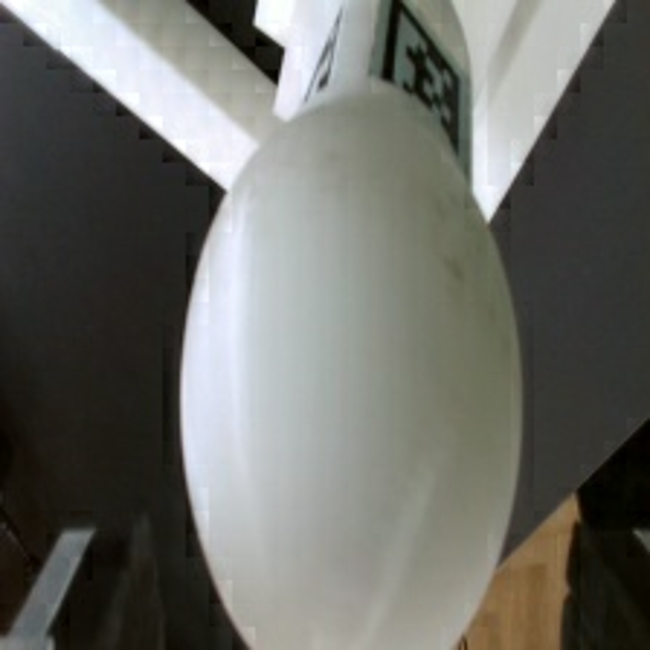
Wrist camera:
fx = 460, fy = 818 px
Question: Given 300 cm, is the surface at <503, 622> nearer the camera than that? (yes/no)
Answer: yes

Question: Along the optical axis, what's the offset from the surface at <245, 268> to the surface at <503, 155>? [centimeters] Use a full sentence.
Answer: Measured from the camera, the surface at <503, 155> sits behind the surface at <245, 268> by 11.0 cm.

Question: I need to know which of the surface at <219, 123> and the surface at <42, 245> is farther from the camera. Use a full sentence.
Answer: Comparing how far the surface at <219, 123> and the surface at <42, 245> are from the camera, the farther is the surface at <42, 245>.

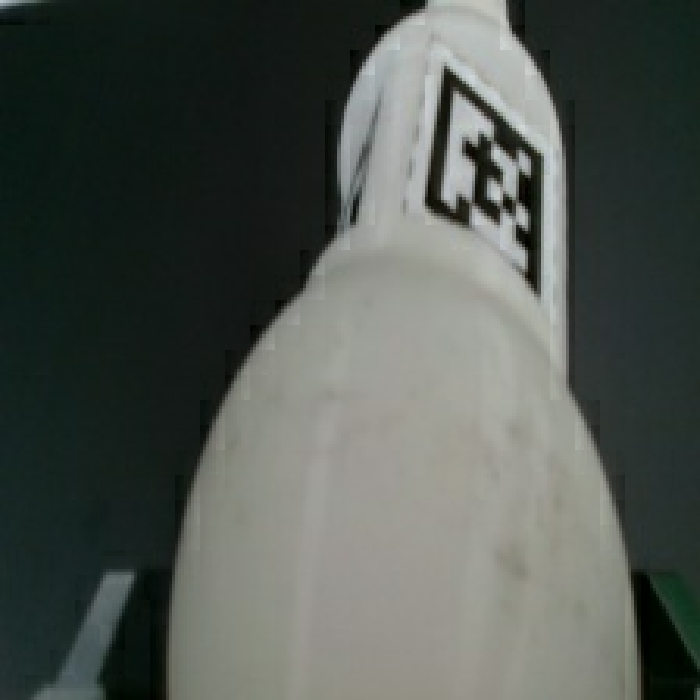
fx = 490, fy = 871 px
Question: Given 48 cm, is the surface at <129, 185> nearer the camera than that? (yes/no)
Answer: yes

